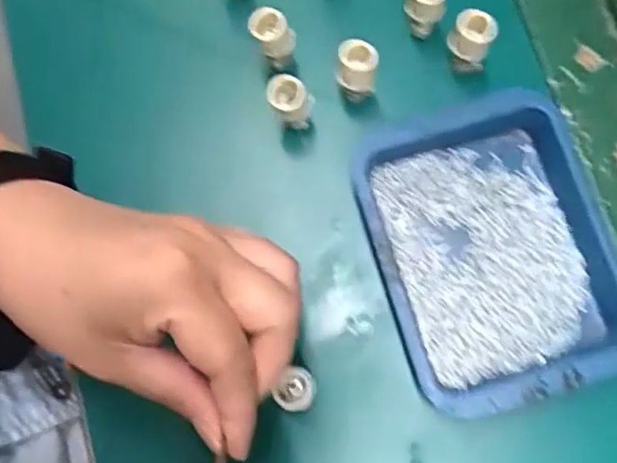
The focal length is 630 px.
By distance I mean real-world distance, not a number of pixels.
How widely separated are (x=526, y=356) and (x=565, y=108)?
14.5 cm

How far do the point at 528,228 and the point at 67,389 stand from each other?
27.4cm

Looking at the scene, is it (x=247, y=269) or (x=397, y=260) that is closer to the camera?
(x=247, y=269)

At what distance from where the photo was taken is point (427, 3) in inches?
13.47

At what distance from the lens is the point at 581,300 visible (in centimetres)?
33.8

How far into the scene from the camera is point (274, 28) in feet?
1.136

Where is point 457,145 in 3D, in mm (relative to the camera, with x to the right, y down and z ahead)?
(85, -49, 357)

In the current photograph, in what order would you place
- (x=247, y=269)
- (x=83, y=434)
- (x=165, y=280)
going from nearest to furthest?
(x=165, y=280)
(x=247, y=269)
(x=83, y=434)

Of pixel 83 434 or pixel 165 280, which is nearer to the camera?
pixel 165 280

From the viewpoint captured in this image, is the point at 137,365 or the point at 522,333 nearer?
the point at 137,365

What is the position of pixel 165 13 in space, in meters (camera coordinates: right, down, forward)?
(-0.133, -0.203, 0.585)

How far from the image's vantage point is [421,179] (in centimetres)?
35.3

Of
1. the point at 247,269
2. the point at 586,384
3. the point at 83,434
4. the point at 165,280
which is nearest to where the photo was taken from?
the point at 165,280

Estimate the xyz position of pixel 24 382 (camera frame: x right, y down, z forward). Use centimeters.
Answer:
(-14.9, 7.9, 33.1)

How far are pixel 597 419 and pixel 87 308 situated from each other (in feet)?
0.831

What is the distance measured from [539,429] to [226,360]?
0.183 m

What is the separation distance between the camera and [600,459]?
0.319 metres

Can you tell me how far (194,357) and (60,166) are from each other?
0.397 ft

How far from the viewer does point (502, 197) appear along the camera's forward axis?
350 millimetres

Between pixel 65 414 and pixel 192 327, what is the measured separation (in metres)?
0.160

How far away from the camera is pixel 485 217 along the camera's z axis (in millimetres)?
349

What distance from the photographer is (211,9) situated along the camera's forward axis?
21.28 inches

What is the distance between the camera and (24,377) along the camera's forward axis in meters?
0.333
